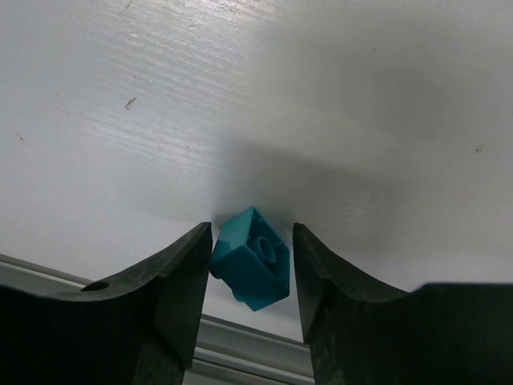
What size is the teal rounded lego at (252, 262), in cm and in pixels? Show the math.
Physical size ≈ 4.1 cm
Edges: (222, 227), (283, 298)
Size in pixels = √((283 − 222)² + (298 − 227)²) = 94 px
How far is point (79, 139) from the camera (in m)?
0.139
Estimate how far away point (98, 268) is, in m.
0.172
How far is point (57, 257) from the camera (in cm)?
17.1
